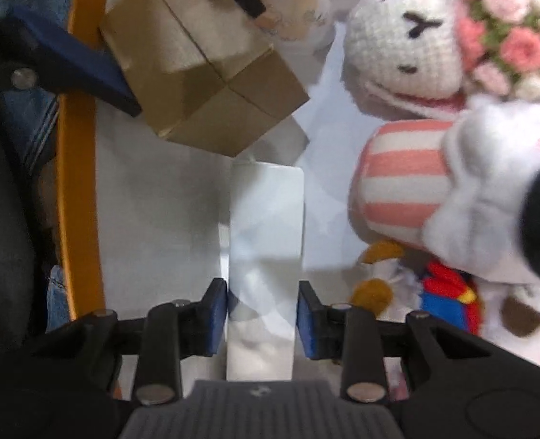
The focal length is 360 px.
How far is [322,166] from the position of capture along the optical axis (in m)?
0.202

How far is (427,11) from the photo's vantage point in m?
0.135

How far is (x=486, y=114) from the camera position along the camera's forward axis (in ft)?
0.398

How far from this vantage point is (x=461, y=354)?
0.236 ft

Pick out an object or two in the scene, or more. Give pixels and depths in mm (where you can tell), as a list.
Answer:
- striped white plush [484, 188]: 122 mm
- white packet [266, 227]
- orange-rimmed tray [78, 179]: 132 mm

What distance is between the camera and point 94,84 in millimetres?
117

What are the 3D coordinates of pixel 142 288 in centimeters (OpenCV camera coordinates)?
(-6.1, 3.3, 16.4)

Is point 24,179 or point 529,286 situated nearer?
point 529,286

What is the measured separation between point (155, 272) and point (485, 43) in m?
0.188

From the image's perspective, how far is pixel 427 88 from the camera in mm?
158

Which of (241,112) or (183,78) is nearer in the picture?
(183,78)

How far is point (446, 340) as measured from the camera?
7.8cm

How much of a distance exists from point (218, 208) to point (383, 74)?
0.410 ft

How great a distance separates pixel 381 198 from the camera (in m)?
0.159

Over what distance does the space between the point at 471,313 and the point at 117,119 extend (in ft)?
0.605

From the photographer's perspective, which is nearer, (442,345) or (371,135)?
(442,345)

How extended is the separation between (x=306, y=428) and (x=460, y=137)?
0.419 ft

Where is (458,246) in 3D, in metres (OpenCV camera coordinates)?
(0.077, 0.012, 0.135)
